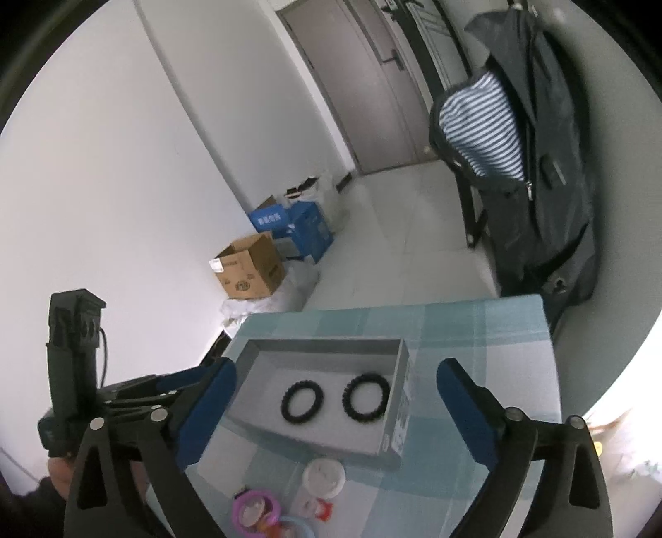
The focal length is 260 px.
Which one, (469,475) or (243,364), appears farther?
(243,364)

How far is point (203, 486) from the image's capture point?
19.8cm

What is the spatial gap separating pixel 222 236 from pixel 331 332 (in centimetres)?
102.2

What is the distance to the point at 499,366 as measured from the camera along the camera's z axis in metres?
0.19

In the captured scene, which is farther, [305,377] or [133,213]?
[133,213]

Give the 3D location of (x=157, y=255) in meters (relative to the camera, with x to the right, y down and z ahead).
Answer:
(-0.745, -0.128, 0.852)

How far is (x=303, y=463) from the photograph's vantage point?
19.9cm

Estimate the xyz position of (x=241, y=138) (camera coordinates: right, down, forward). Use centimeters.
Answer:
(-56.5, -86.8, 123.6)

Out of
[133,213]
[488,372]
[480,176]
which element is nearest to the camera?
[488,372]

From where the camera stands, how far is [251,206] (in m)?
1.33

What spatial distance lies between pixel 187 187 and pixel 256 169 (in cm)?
51.0

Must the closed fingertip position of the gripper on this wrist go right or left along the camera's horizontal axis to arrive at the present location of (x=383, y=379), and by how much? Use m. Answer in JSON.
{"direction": "right", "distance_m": 0.042}

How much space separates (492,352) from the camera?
0.21m

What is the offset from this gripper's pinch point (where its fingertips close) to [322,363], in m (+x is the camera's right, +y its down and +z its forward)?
(-0.018, 0.044, 0.131)

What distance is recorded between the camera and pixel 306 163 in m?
1.77

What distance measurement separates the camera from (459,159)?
223mm

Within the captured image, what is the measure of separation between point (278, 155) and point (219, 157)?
48.2 centimetres

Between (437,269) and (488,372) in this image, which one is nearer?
(488,372)

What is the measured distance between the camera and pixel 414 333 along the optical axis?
27.0 cm

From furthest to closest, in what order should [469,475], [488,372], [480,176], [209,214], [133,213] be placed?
[209,214], [133,213], [480,176], [488,372], [469,475]

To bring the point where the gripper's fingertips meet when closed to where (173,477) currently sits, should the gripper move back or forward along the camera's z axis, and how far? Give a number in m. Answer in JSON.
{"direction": "back", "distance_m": 0.091}

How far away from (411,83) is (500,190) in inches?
81.82

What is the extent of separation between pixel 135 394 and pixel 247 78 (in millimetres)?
1887

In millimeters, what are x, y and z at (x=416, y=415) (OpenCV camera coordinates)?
(69, 113, 197)

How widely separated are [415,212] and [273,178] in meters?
0.90

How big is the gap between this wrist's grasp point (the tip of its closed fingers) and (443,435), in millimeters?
129

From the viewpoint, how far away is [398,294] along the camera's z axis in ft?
3.08
